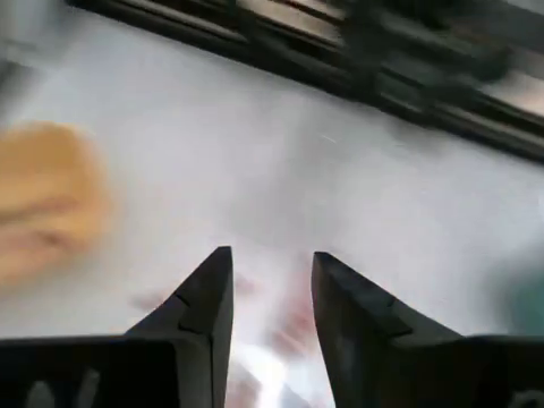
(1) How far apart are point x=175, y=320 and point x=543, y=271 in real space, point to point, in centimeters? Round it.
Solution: 50cm
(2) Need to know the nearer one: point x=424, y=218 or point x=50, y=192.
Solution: Point x=50, y=192
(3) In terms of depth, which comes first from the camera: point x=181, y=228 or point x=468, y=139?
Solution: Point x=181, y=228
